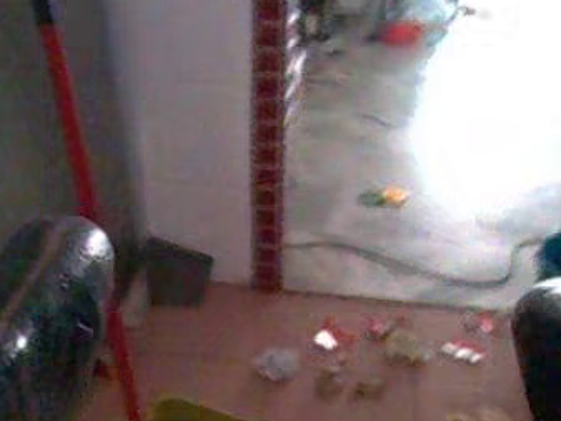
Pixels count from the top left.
camera range to the spot at pixel [358, 346] (cm)	138
the spot at pixel [330, 350] depth estimate (cm)	137
depth of the spot at pixel [104, 273] (cm)	10
the spot at pixel [87, 252] range from camera (cm)	9
the spot at pixel [283, 64] distance from viewpoint (cm)	134
the spot at pixel [45, 32] or the spot at pixel [37, 265] farther away	spot at pixel [45, 32]
est. distance the spot at pixel [104, 273] to the spot at pixel [330, 350] (cm)	130
3D distance between the spot at pixel [45, 32] and the spot at pixel [283, 64] (cm)	66
